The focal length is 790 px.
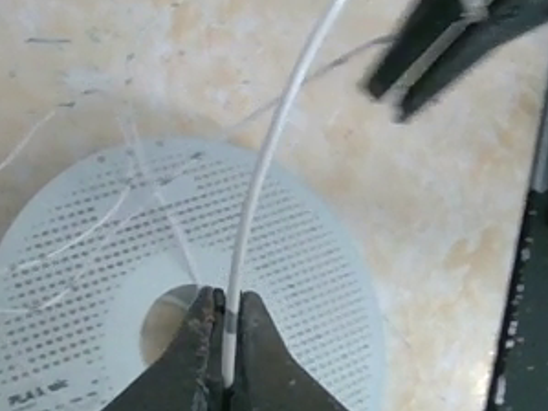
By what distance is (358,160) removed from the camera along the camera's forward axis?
20.04 inches

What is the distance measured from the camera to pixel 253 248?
0.388m

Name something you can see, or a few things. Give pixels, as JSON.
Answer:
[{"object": "thin white cable", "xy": [288, 107]}]

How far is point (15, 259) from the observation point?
33.9 cm

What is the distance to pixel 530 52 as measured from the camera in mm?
598

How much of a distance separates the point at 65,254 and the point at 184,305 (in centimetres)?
6.5

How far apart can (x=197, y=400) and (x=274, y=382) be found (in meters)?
0.012

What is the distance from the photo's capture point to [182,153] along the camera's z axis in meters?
0.384

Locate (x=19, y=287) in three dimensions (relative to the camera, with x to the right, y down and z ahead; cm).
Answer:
(-11.1, 3.5, 33.6)

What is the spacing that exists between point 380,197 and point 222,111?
116mm

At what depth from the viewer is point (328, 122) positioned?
0.506m

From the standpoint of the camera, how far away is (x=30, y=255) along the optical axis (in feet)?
1.120

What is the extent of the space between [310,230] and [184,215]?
67 mm

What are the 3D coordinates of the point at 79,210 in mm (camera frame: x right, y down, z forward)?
(-89, 2, 356)

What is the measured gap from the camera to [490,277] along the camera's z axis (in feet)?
1.739
